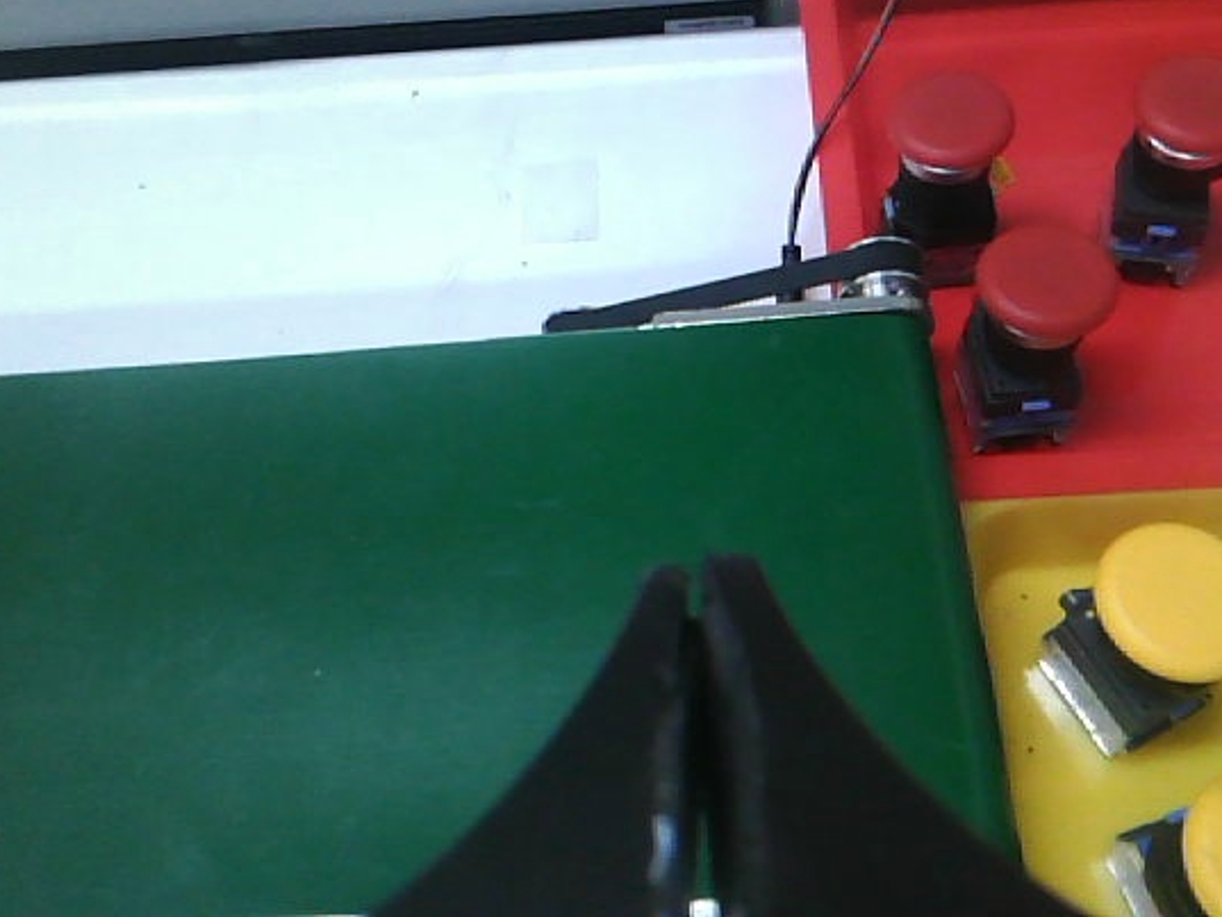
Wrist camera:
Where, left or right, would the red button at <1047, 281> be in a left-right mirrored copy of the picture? Left.
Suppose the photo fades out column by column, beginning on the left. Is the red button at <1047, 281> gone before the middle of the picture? No.
